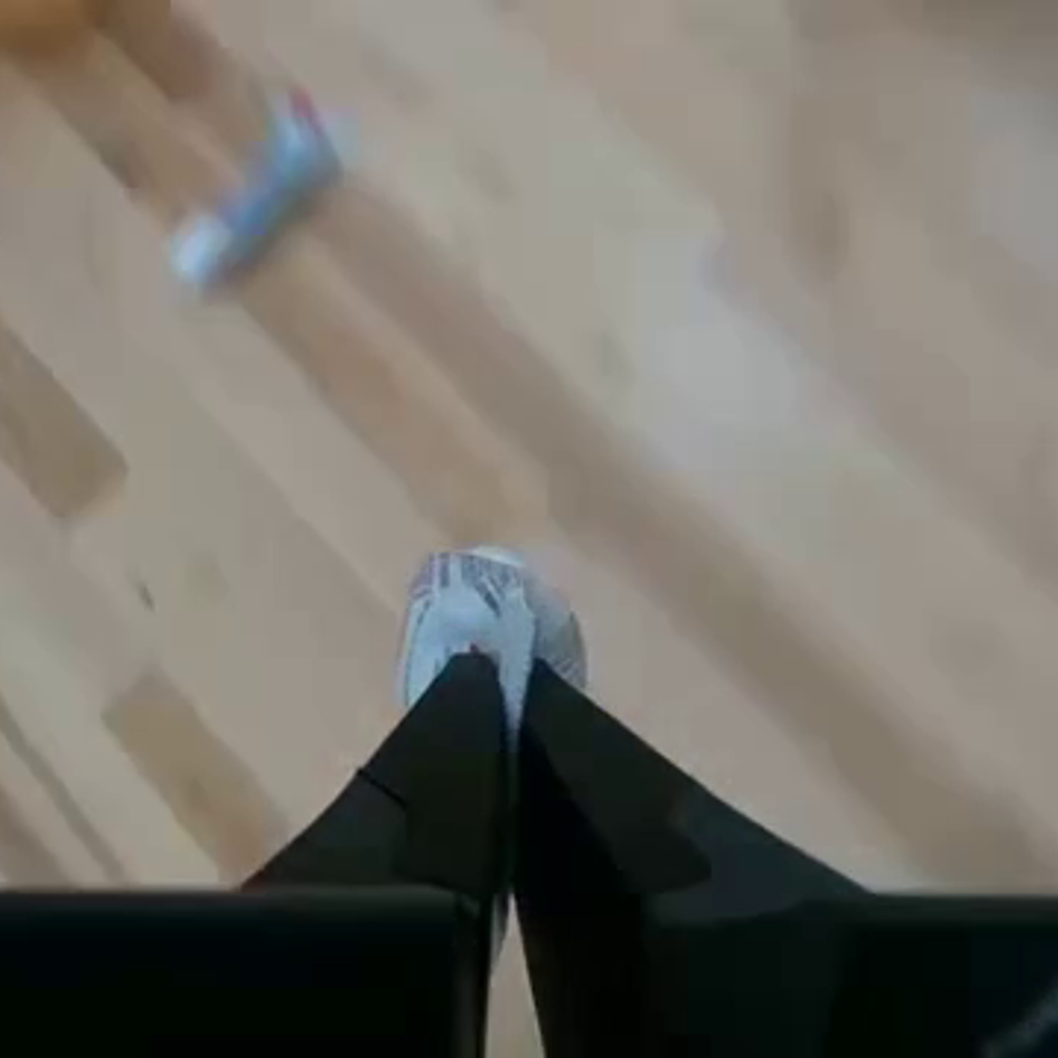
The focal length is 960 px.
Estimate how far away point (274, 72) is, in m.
0.461
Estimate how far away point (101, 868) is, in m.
0.441
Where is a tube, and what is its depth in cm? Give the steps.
Pixel: (251, 195)
Opposite edges: (196, 286), (320, 115)
Span in pixels = sqrt((320 - 196)^2 + (286 - 115)^2) = 211 px
Real span: about 10.0 cm
Depth = focal length * real span / span in pixels = 960 * 10.0 / 211 = 45.5 cm
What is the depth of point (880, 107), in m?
0.391
